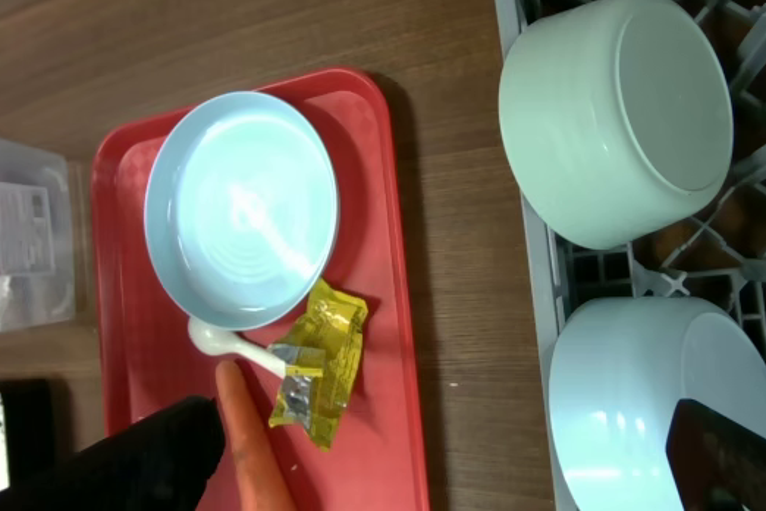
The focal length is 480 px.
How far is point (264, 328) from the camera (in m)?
0.380
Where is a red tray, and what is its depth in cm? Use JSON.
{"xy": [364, 476], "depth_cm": 34.7}
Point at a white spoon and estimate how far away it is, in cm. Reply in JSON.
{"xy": [214, 341], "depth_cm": 38.2}
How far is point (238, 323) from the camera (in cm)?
37.1
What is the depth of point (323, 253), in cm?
34.0
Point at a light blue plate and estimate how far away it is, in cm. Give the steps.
Pixel: (241, 197)
Edge pixels: (205, 320), (278, 100)
Span in the image = √((278 − 205)² + (320 − 100)²) = 232 px
Physical span ≈ 18.4 cm
Distance = focal length × physical span / span in the image = 480 × 18.4 / 232 = 38.1 cm
